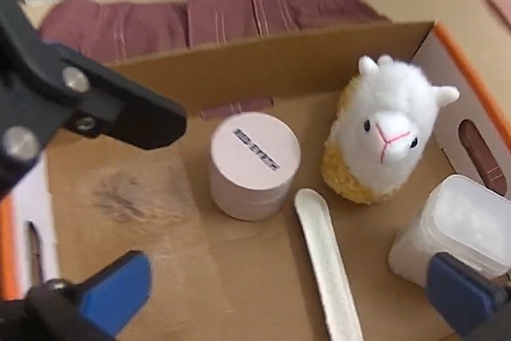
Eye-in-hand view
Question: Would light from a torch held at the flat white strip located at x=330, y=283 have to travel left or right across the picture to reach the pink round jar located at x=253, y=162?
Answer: left

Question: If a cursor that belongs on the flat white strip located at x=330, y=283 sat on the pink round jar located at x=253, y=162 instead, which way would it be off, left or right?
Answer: left

